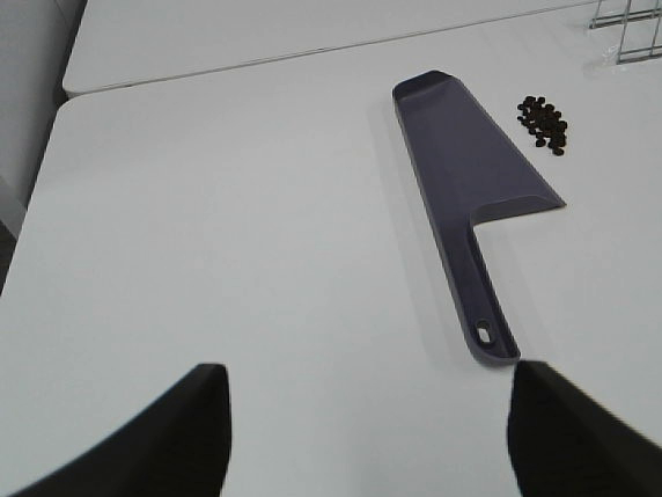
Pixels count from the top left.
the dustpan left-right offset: 95 mm right
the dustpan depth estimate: 506 mm
